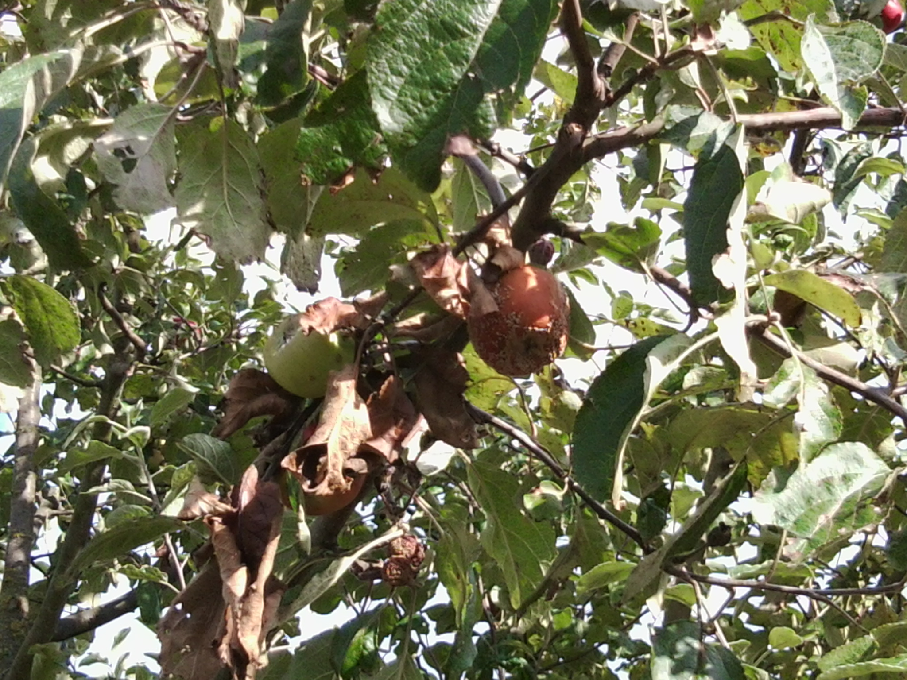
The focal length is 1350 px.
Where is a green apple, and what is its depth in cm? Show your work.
Location: (305, 357)
Endpoints: (265, 353), (351, 361)
Apparent span = sqrt((351 - 265)^2 + (361 - 353)^2) = 86 px
Real span ≈ 4.3 cm
Depth = focal length * real span / apparent span = 1350 * 4.3 / 86 = 67.5 cm
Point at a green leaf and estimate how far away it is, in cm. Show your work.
Location: (710, 219)
Endpoints: (699, 303), (715, 138)
Apparent span = sqrt((715 - 699)^2 + (303 - 138)^2) = 166 px
Real span ≈ 7.7 cm
Depth = focal length * real span / apparent span = 1350 * 7.7 / 166 = 62.6 cm
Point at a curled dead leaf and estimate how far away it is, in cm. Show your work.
Location: (334, 440)
Endpoints: (315, 494), (355, 367)
Apparent span = sqrt((355 - 315)^2 + (494 - 367)^2) = 133 px
Real span ≈ 6.0 cm
Depth = focal length * real span / apparent span = 1350 * 6.0 / 133 = 60.9 cm
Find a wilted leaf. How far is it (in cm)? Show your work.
Location: (824, 494)
Endpoints: (757, 521), (888, 467)
Apparent span = sqrt((888 - 757)^2 + (521 - 467)^2) = 142 px
Real span ≈ 6.7 cm
Depth = focal length * real span / apparent span = 1350 * 6.7 / 142 = 63.7 cm
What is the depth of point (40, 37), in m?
0.752
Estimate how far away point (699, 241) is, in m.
0.628
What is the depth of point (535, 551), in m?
0.786
